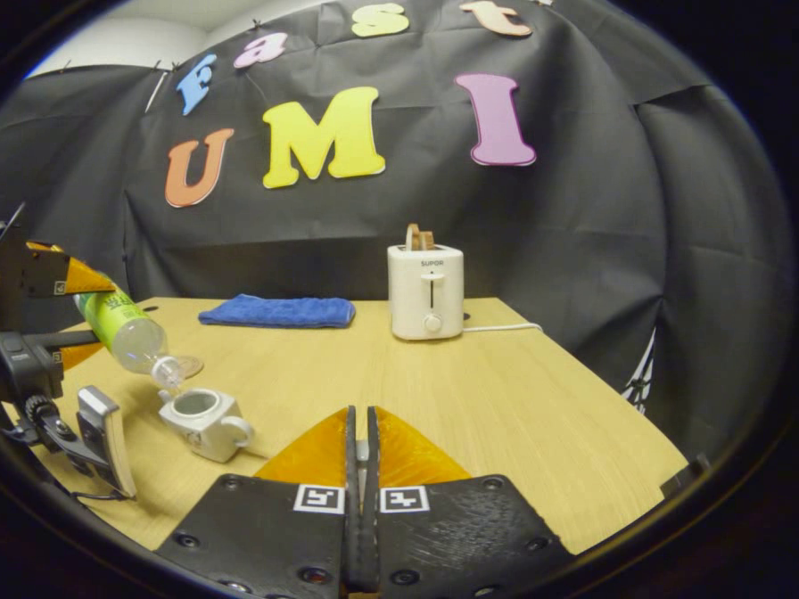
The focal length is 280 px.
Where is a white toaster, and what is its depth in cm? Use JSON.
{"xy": [424, 270], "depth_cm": 44.4}
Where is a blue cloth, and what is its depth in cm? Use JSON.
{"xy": [254, 312], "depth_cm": 59.8}
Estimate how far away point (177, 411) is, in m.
0.178
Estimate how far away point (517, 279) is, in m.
0.633
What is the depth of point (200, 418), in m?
0.175
